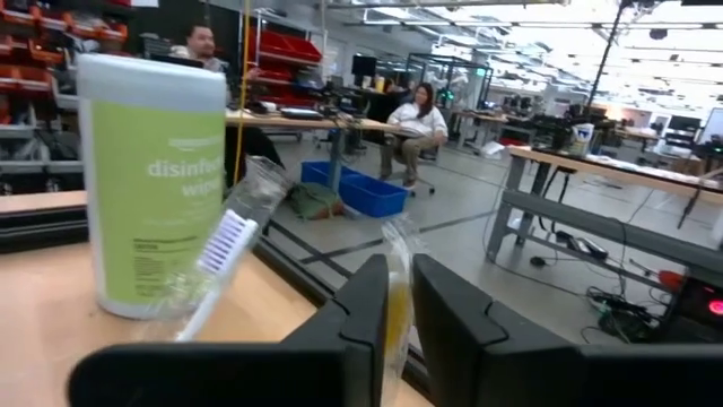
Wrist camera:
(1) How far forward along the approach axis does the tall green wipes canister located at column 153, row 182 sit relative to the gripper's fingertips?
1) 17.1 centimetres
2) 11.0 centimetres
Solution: 1
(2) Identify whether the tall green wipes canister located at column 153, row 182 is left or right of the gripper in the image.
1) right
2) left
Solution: 2
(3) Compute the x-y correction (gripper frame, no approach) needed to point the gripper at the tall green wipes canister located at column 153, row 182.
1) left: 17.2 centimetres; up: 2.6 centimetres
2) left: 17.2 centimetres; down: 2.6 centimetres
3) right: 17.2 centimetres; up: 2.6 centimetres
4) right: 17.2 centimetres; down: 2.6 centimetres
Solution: 2
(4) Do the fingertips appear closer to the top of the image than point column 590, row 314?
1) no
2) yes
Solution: 2
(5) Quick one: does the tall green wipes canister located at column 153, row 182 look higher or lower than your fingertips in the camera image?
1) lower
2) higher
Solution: 2
